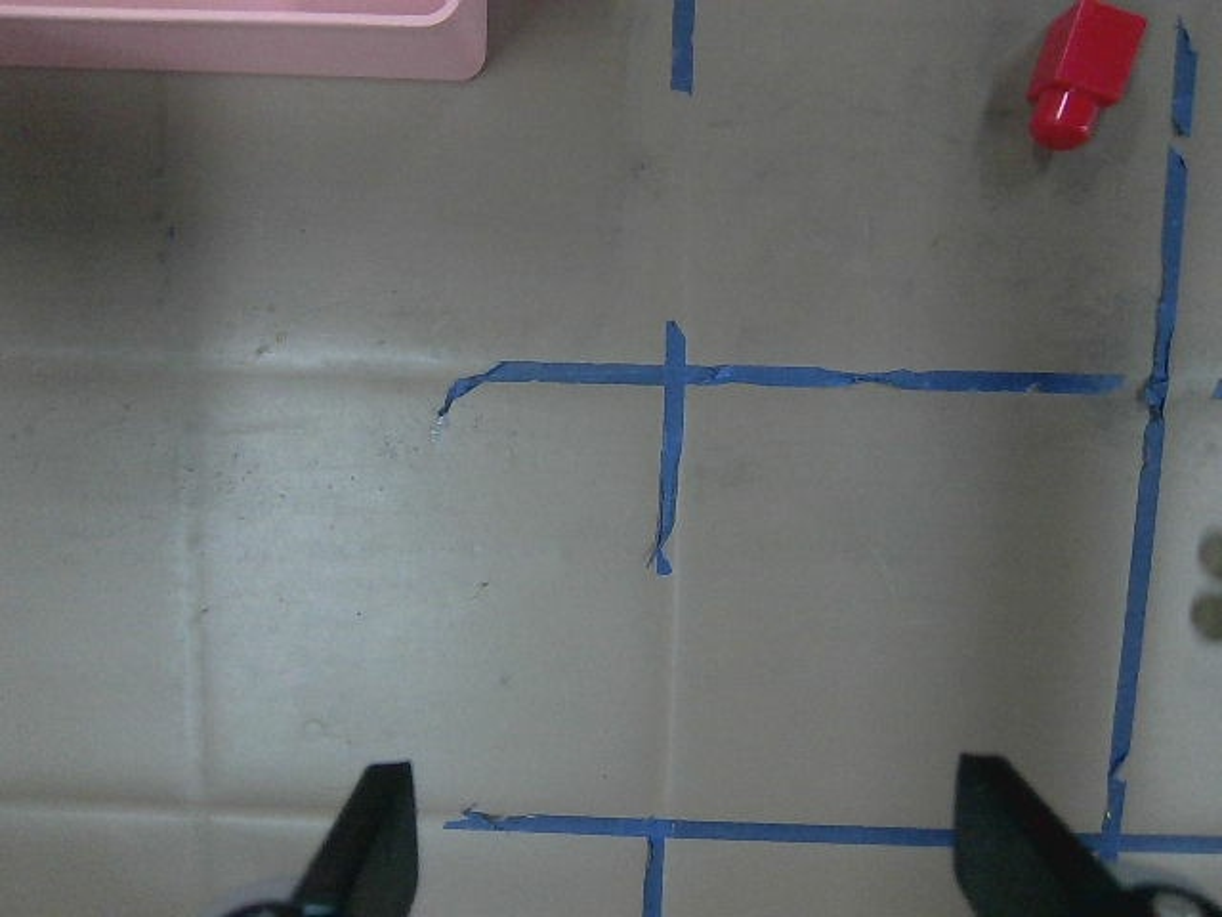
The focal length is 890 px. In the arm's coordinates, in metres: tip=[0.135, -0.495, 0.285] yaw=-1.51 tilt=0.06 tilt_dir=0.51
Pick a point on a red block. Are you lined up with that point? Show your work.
Red block: pixel (1089, 56)
Where the gripper would land: (655, 537)
Offset right in the image ≈ 0.194 m
Offset up in the image ≈ 0.215 m
Image right, in the arm's axes = (cos(yaw), sin(yaw)) = (cos(-1.51), sin(-1.51)) = (0.061, -0.998)
Image up, in the arm's axes = (-sin(yaw), cos(yaw)) = (0.998, 0.061)
Move = offset right · image right + offset up · image up = 0.194 · (0.061, -0.998) + 0.215 · (0.998, 0.061) = (0.226, -0.180) m
Goal = tip + move = (0.135, -0.495) + (0.226, -0.180) = (0.361, -0.675) m
Length of the move = √(0.226² + (-0.180)²) = 0.289 m
Lined up (within 0.02 m)? 0.289 ≥ 0.02, so no
